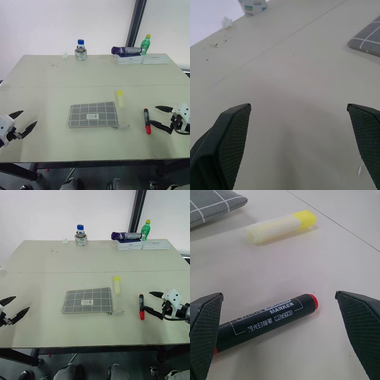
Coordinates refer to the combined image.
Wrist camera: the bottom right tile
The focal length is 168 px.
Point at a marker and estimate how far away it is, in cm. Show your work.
Position in the image: (265, 319)
Edges: (259, 310), (268, 331)
Apparent span = √((268 - 259)² + (331 - 310)²) = 23 px
Actual span ≈ 1.8 cm
Depth = focal length × actual span / apparent span = 168 × 1.8 / 23 = 13.1 cm
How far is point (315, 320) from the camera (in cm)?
15.3
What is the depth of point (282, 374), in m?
0.121
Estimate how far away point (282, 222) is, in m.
0.218
